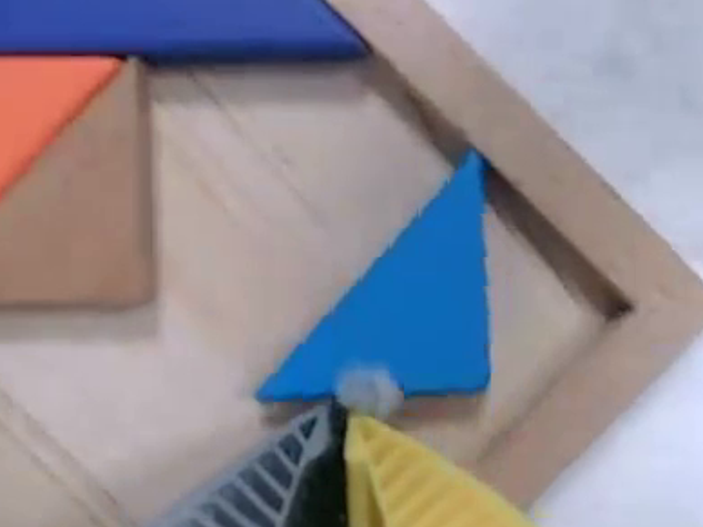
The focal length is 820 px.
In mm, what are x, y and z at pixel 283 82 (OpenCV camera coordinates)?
(-10, -27, 125)

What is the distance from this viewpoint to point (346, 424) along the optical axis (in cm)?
11.9

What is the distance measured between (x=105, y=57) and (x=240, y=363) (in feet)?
0.160

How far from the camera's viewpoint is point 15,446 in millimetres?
128

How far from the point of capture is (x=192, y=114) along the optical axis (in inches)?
4.96

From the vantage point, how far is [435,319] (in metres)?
0.119

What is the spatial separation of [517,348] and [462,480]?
0.029m

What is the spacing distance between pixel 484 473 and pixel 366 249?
3.9cm

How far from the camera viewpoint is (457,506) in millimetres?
100

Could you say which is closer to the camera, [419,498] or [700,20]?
[419,498]

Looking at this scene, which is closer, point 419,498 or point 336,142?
point 419,498

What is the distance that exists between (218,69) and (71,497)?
0.228ft

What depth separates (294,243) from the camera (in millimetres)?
127

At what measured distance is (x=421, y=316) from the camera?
0.392 ft

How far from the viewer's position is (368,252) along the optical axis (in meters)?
0.126

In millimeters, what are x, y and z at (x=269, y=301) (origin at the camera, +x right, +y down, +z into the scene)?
(-13, 6, 127)

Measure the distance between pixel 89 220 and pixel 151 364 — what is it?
2.4 cm

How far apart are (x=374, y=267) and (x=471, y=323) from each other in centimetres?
1.7

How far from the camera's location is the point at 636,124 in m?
0.125

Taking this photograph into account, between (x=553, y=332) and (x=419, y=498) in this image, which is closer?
(x=419, y=498)

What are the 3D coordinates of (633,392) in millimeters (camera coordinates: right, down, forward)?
(42, 19, 120)
